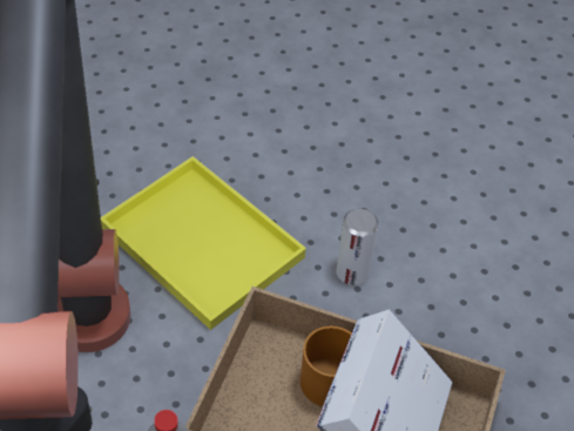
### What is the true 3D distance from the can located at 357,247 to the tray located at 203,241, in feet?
0.9

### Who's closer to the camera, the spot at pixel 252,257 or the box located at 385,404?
box located at 385,404

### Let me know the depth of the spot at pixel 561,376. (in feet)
5.1

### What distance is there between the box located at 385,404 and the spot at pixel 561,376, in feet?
1.1

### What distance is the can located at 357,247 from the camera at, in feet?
5.1

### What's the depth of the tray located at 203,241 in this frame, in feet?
5.5

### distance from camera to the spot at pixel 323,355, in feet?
5.1

